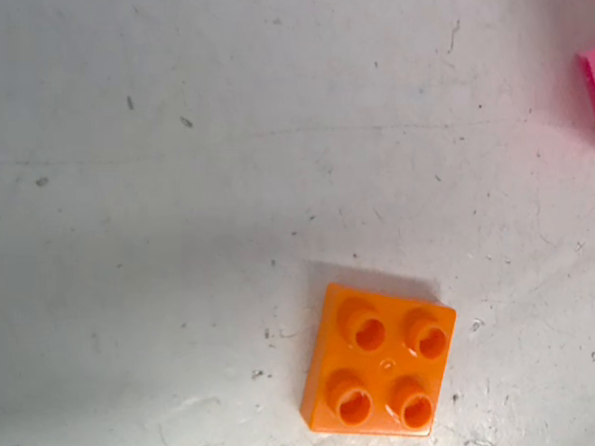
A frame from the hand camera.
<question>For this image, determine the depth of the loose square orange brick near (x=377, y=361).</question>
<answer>The camera is 14.3 cm from the loose square orange brick near (x=377, y=361).</answer>
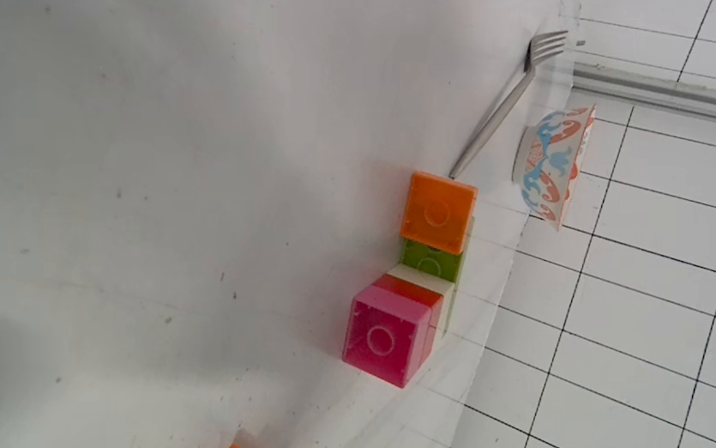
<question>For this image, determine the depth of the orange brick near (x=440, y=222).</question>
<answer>The camera is 29.5 cm from the orange brick near (x=440, y=222).</answer>
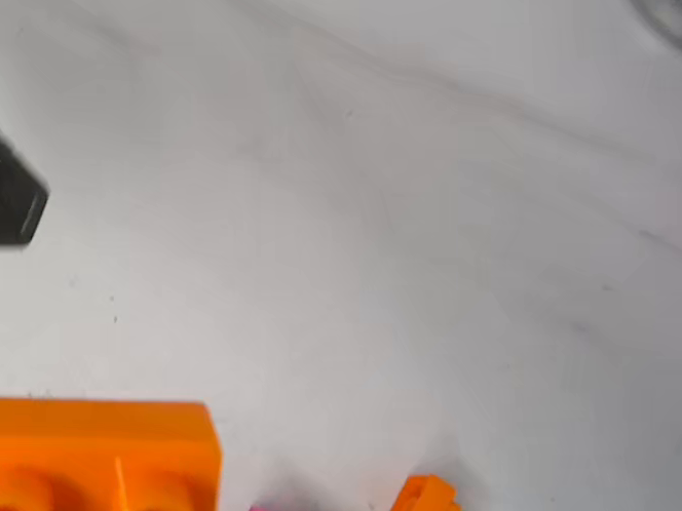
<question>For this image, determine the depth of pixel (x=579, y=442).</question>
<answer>The camera is 36.3 cm from pixel (x=579, y=442).</answer>
